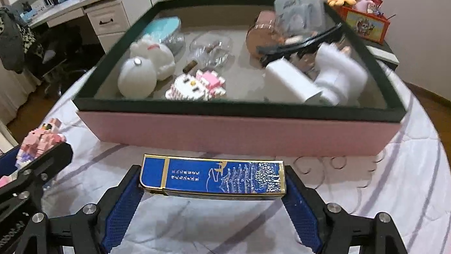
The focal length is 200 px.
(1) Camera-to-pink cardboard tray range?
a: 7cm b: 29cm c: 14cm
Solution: c
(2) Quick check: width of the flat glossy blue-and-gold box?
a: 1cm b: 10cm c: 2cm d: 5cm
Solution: c
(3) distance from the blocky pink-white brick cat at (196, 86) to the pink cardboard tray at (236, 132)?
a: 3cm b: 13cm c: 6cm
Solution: c
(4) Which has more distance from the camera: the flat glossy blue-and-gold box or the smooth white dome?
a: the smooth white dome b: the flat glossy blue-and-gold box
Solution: a
